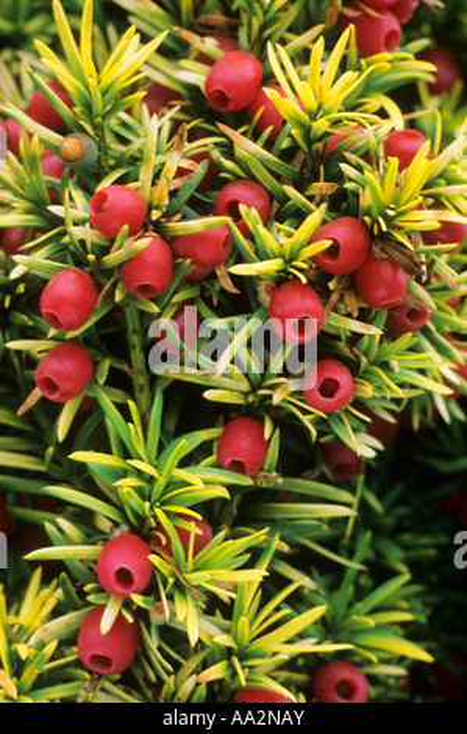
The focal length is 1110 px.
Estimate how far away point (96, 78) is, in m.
0.176
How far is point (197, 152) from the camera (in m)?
0.181
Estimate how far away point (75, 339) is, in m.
0.181
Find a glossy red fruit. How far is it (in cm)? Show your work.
Pixel: (106, 644)
Edges: (88, 614), (125, 669)
Apparent span = sqrt((125 - 88)^2 + (669 - 614)^2) = 66 px
True span ≈ 1.1 cm
Distance = focal length * true span / apparent span = 1110 * 1.1 / 66 = 18.5 cm
